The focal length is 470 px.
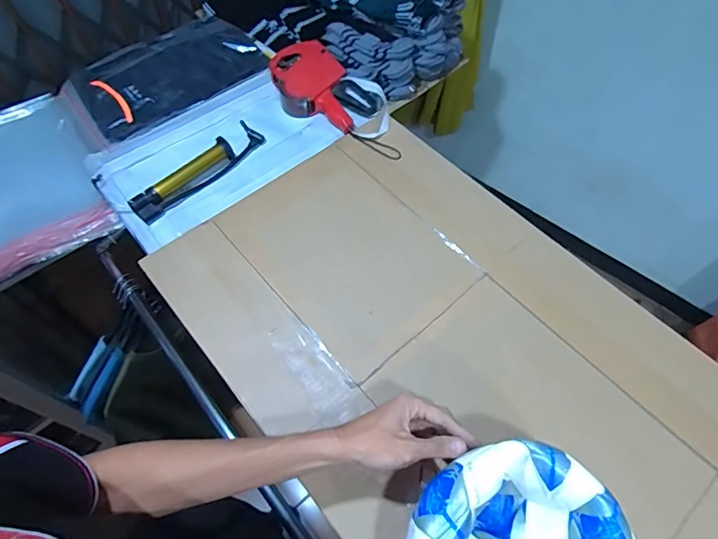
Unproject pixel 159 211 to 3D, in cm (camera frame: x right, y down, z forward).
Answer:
(-32.2, -9.3, 75.3)

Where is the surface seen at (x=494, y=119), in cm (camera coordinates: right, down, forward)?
(54.2, -60.0, 186.5)

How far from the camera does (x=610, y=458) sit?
0.590m

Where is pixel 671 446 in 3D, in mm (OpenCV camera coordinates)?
(386, 219, 576)

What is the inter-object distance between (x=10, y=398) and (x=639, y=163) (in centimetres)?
189.0

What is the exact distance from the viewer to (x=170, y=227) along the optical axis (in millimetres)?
753

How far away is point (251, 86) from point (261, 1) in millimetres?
383

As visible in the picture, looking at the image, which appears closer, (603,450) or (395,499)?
(395,499)

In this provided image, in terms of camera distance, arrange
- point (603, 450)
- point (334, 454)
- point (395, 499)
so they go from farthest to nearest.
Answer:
point (603, 450) → point (395, 499) → point (334, 454)

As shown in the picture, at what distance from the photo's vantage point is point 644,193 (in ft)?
5.409

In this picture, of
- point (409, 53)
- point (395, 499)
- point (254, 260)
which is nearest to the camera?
point (395, 499)

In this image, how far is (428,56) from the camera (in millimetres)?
1068

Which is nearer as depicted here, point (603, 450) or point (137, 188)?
point (603, 450)

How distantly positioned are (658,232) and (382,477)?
5.024 feet

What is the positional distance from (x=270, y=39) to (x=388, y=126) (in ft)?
1.589

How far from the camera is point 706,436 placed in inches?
22.48

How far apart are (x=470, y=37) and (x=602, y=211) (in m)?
0.811

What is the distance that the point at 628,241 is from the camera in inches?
66.73

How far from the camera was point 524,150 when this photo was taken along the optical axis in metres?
1.852

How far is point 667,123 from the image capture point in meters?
1.558

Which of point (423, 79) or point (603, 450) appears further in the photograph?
point (423, 79)

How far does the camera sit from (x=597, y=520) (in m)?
0.444

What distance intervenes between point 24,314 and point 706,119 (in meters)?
1.978
